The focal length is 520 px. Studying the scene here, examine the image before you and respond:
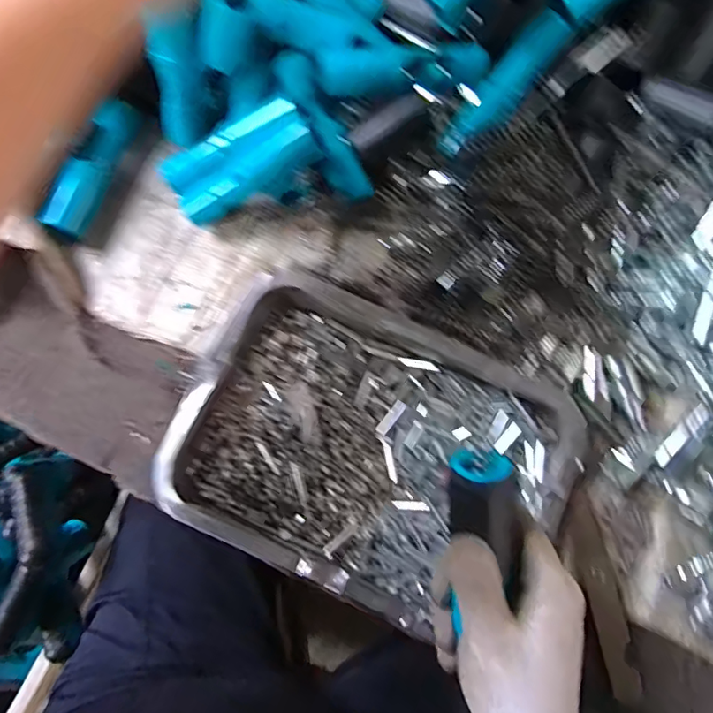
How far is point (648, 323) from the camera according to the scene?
0.382 meters

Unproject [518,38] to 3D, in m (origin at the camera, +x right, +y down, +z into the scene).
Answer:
(0.119, -0.234, 0.381)

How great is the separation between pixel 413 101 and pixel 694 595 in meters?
0.394

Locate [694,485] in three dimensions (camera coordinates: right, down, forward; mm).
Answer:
(228, 87, 351)

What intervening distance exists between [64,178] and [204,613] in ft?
1.360

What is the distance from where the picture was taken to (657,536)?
356 mm

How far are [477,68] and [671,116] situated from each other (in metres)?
0.146

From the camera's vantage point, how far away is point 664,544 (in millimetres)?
352

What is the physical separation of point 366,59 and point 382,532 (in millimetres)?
343

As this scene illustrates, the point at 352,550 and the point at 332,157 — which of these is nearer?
the point at 352,550

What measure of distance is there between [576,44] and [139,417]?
441 mm

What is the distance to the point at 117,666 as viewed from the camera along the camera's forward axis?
513mm

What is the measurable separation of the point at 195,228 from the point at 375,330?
175 mm

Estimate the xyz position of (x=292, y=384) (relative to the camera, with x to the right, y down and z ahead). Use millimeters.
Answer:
(-46, 20, 384)

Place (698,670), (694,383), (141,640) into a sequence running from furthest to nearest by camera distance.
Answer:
(141,640) > (694,383) > (698,670)

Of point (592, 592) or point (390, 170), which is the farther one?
point (390, 170)

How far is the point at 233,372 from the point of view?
0.379 metres

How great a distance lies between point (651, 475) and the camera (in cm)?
35.8

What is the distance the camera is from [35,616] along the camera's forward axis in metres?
0.570

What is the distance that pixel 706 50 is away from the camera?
1.238 feet

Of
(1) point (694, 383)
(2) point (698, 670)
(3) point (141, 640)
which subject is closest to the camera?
(2) point (698, 670)

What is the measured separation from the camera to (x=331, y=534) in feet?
1.172
